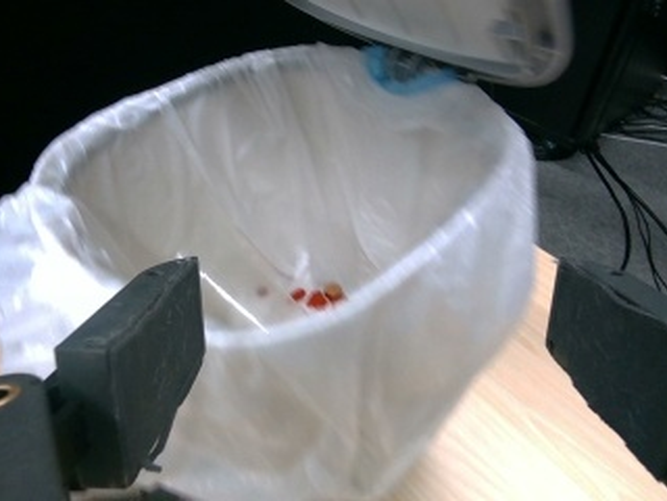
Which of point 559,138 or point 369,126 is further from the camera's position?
point 559,138

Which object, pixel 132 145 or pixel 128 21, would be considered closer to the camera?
pixel 132 145

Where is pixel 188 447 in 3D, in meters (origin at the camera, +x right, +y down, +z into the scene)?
(-0.064, 0.087, 0.200)

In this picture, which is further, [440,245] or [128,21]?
[128,21]

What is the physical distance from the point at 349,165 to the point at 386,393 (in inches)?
6.84

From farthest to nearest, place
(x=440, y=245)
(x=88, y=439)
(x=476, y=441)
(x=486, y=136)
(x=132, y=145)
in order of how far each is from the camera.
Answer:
(x=476, y=441), (x=132, y=145), (x=486, y=136), (x=440, y=245), (x=88, y=439)

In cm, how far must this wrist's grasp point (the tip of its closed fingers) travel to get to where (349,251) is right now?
25.3

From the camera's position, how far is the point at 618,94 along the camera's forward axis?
5.019ft

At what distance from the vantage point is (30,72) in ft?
2.996

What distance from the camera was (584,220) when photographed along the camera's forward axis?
142.1 cm

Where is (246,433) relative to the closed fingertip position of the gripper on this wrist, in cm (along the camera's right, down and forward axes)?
(-4.4, 6.6, 6.8)

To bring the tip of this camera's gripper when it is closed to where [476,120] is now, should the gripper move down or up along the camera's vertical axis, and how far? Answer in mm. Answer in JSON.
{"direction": "up", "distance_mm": 71}

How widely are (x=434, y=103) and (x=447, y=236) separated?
10.5 cm

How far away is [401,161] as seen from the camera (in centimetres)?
27.6

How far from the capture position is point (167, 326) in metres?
0.078

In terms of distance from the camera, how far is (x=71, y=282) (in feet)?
0.506

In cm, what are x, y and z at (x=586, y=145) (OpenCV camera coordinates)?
(91.3, -38.0, 162.0)

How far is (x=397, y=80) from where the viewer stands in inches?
9.87

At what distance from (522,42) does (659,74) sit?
1.998 metres

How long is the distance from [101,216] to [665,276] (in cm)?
147.3

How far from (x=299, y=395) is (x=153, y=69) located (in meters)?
1.085

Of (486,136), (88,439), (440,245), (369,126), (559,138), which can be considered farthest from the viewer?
(559,138)

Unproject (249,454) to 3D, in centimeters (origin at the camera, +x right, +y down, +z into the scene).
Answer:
(-3.7, 9.0, 20.1)

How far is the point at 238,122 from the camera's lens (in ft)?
0.957

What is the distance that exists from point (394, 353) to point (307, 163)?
0.191 metres

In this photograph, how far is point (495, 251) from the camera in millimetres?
184

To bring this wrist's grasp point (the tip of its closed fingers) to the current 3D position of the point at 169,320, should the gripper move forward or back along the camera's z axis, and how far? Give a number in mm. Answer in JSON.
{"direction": "back", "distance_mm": 34}
